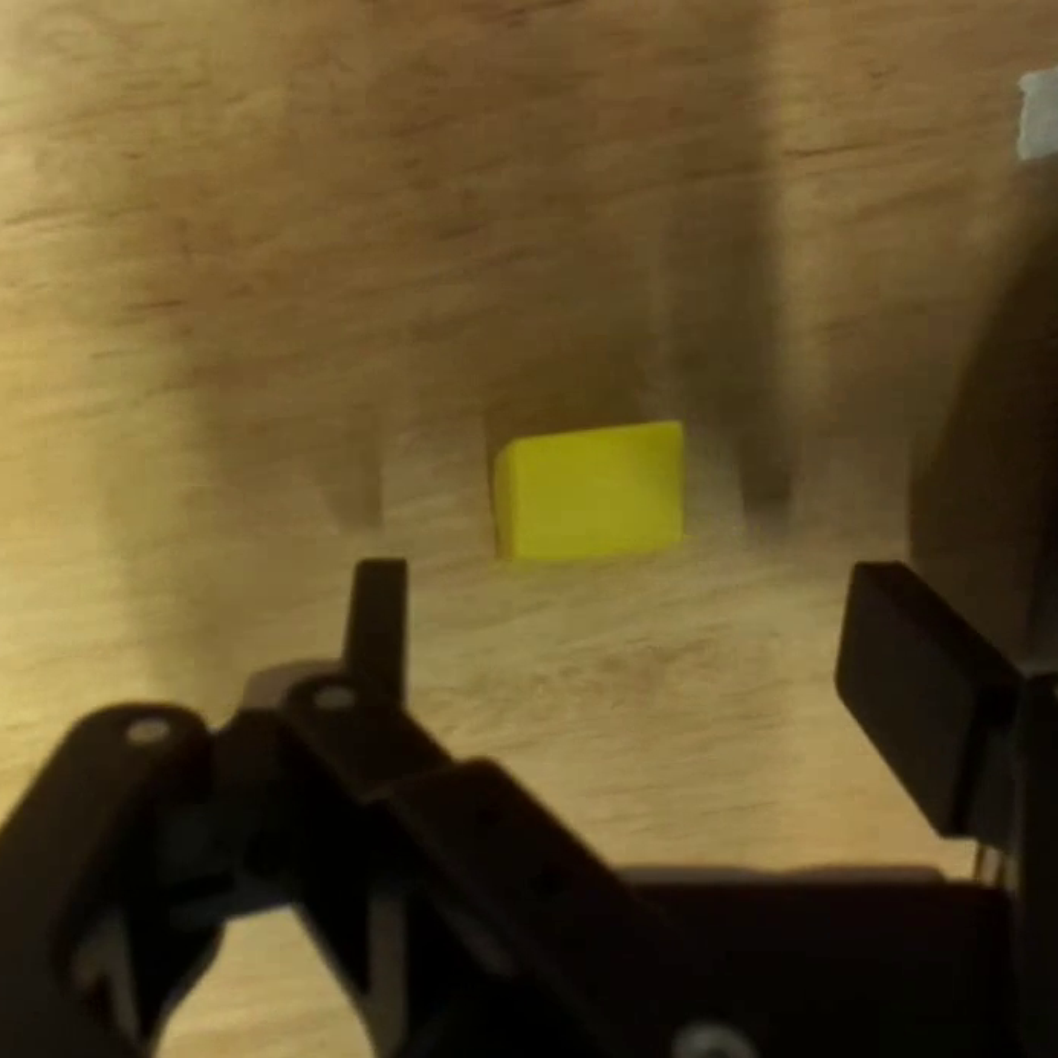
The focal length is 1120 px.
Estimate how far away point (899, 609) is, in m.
0.148
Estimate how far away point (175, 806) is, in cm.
10.4
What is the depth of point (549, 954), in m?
0.076
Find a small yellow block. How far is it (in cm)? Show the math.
Position in the image: (584, 482)
Endpoints: (585, 431), (596, 556)
Span in the image = √((596 - 585)² + (556 - 431)²) = 125 px
True span ≈ 1.9 cm
Depth = focal length × true span / span in the image = 1120 × 1.9 / 125 = 17.0 cm
